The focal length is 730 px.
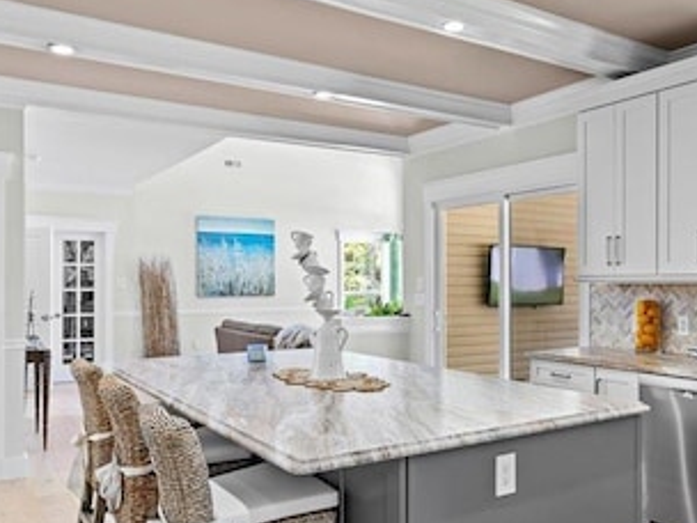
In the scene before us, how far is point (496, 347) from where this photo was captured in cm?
593

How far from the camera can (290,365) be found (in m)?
3.58

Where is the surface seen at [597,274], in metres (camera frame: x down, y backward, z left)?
(0.08, -4.22, -1.49)

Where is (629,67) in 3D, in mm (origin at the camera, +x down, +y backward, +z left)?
(-1098, -4062, -1606)

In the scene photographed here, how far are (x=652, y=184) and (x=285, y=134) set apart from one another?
10.2 feet

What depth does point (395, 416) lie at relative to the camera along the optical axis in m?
2.25

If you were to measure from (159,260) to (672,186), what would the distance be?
7122mm

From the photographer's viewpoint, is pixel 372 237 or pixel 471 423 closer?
pixel 471 423

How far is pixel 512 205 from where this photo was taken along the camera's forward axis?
222 inches

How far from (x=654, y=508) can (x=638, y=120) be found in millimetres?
2074

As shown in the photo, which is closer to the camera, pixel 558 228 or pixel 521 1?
pixel 521 1

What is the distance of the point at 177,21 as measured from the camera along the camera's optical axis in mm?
3839

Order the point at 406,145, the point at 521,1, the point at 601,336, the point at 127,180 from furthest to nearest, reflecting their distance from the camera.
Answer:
1. the point at 127,180
2. the point at 406,145
3. the point at 601,336
4. the point at 521,1

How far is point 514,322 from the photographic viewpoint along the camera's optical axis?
570 centimetres

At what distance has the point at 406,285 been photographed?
679 cm

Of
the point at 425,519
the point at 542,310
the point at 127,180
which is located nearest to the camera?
the point at 425,519

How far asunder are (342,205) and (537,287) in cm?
504

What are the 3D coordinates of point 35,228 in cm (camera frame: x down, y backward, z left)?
(-38, -940, 376)

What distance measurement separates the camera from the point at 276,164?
10.0m

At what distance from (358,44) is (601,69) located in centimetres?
137

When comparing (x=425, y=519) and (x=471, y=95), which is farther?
(x=471, y=95)

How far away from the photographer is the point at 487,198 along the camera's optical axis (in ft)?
19.0

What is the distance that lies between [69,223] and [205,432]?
6.92 m
